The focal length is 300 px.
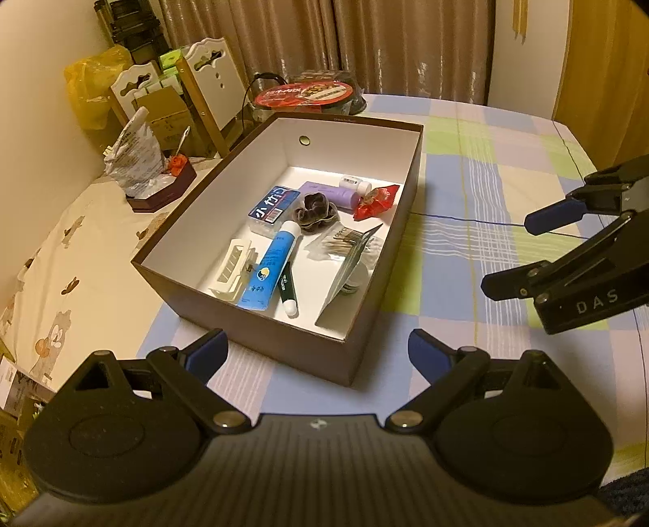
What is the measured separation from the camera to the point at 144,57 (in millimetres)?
1364

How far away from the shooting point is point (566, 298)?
0.307 ft

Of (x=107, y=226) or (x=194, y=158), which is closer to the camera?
(x=107, y=226)

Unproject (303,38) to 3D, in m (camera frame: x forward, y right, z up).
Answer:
(1.364, -0.084, 1.236)

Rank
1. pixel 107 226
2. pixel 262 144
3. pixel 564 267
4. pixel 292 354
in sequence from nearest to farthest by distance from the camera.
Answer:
pixel 564 267, pixel 292 354, pixel 262 144, pixel 107 226

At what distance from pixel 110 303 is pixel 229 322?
744mm

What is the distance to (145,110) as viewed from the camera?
0.928 m

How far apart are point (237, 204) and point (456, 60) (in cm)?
150.5

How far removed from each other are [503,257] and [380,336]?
216mm

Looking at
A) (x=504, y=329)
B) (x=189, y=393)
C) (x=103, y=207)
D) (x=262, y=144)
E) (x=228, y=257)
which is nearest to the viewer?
(x=189, y=393)

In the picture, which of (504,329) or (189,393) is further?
(504,329)

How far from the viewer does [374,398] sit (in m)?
0.283

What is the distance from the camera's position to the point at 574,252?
10.8 cm

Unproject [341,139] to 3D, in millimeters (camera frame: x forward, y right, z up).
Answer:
(462, 38, 194)

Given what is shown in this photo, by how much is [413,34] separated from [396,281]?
1.522 metres

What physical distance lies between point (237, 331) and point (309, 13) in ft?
5.516

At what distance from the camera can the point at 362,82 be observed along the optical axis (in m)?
1.506

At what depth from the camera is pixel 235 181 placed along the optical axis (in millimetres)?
421

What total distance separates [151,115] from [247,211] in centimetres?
98.4

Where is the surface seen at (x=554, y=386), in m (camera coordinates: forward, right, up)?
(0.062, 0.069, -0.038)

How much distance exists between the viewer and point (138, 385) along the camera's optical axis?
7.9 cm

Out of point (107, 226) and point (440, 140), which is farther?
point (107, 226)

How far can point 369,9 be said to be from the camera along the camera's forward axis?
3.758ft
